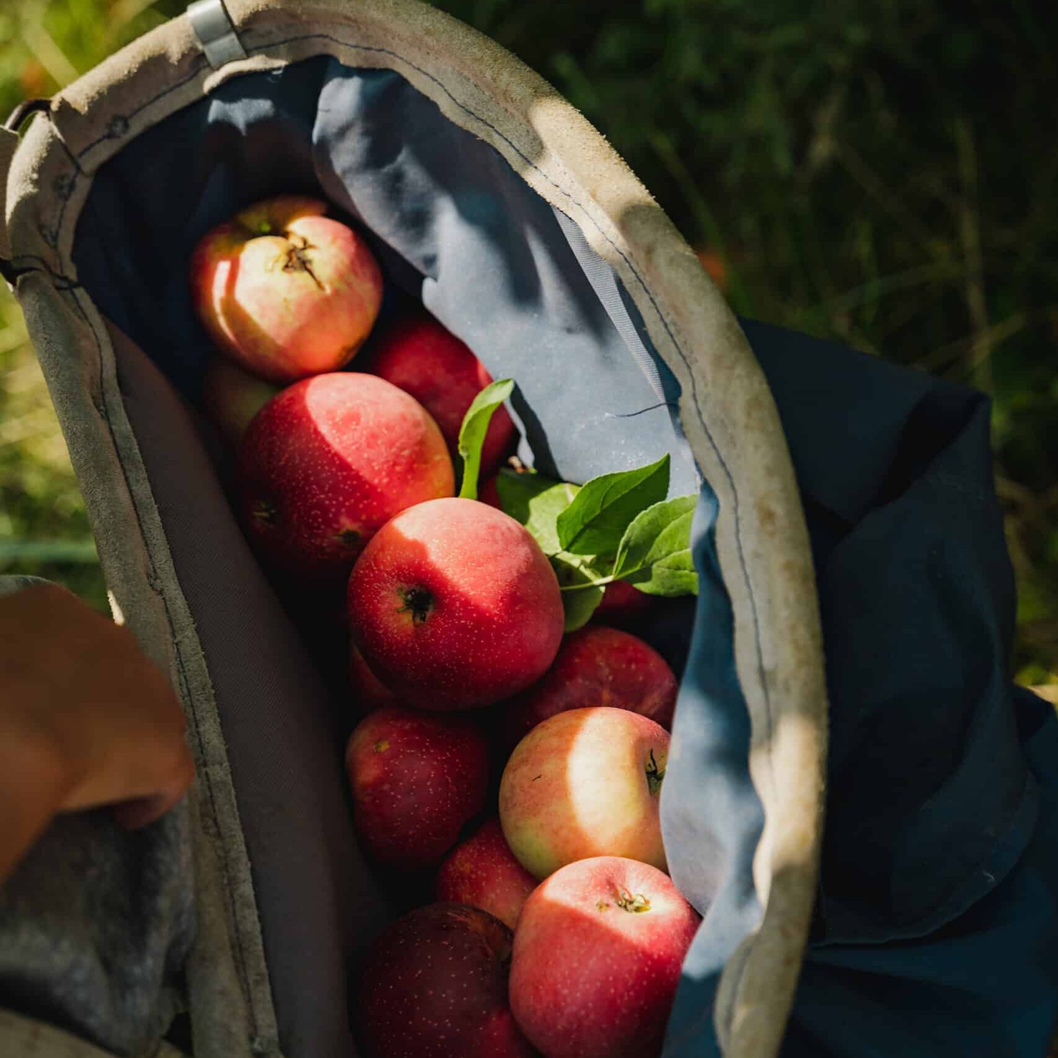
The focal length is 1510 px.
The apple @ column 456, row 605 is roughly three inches across.
